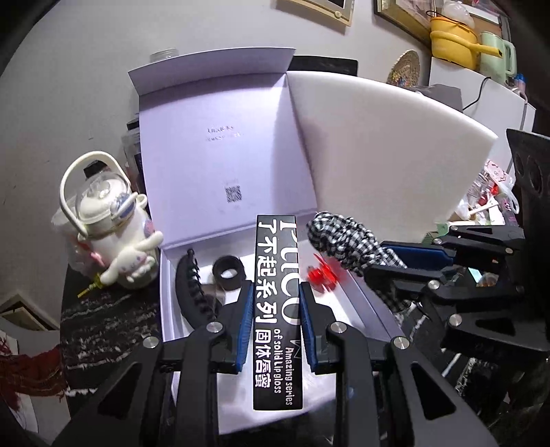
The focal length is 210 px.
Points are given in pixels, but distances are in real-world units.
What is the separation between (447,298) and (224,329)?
0.109 metres

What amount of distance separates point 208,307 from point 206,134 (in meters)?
0.209

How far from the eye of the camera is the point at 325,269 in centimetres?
26.4

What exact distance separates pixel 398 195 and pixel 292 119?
17.7 centimetres

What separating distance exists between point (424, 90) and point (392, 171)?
365 mm

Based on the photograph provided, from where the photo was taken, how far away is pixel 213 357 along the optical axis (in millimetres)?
67

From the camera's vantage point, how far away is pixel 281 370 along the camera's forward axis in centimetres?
9.0

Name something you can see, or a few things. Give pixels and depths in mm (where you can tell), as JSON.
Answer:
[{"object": "dark table", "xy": [102, 326]}, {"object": "open white gift box", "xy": [348, 306], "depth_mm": 249}, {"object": "big white foam board", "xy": [378, 147], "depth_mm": 202}, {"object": "long black lip gloss box", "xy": [278, 344], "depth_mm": 98}, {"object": "plush toy", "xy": [136, 263], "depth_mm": 207}, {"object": "black ring", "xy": [228, 273]}]

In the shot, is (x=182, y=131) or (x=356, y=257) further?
(x=182, y=131)

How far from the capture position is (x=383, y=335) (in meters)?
0.194

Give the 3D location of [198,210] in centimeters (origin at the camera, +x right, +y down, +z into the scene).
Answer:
(-9.5, -2.8, 25.2)

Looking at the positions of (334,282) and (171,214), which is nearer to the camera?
(171,214)

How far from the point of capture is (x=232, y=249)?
288mm

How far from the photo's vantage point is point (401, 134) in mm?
175

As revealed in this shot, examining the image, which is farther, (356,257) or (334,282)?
(334,282)

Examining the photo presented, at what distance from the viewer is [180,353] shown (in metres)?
0.066

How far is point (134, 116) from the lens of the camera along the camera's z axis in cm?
31.3

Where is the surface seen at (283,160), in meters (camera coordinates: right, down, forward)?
(0.012, -0.098, 0.274)
